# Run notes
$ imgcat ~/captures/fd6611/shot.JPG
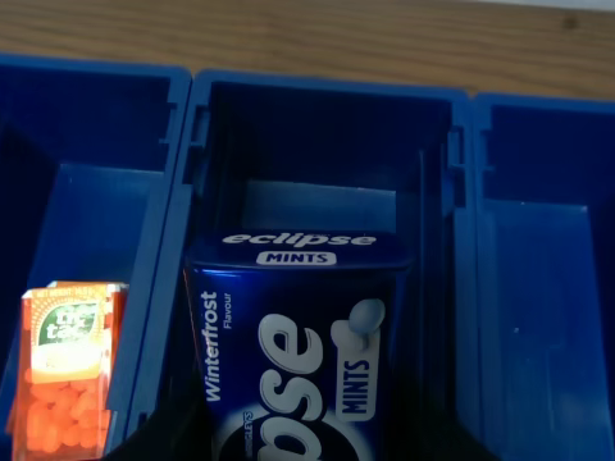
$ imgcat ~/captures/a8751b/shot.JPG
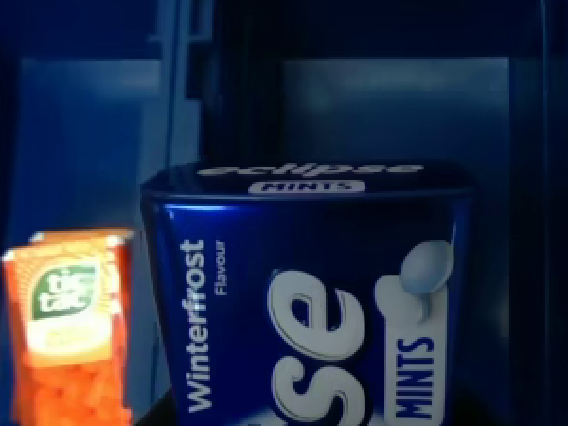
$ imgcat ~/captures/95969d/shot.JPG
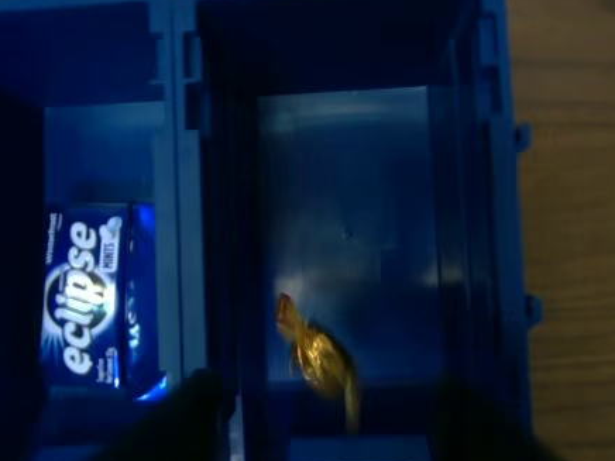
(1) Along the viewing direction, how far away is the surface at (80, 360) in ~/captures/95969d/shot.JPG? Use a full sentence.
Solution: The distance between the lens and the surface at (80, 360) in ~/captures/95969d/shot.JPG is 19.7 cm.
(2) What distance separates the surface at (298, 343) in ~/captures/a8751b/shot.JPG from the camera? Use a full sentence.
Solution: The estimated depth of the surface at (298, 343) in ~/captures/a8751b/shot.JPG from the camera is 6.8 cm.
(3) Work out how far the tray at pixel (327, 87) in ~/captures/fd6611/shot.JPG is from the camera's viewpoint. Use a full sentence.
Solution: The depth of the tray at pixel (327, 87) in ~/captures/fd6611/shot.JPG is 15.2 cm.
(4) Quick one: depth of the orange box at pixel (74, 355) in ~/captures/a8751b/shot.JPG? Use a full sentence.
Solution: The orange box at pixel (74, 355) in ~/captures/a8751b/shot.JPG lies at roughly 17.9 cm from the camera.
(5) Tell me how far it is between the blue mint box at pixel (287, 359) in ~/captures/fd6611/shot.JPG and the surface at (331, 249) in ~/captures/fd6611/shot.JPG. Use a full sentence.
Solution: The estimated distance from the surface at (331, 249) in ~/captures/fd6611/shot.JPG to the blue mint box at pixel (287, 359) in ~/captures/fd6611/shot.JPG is 1.8 cm.
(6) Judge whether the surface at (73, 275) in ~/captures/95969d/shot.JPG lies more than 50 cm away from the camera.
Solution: No
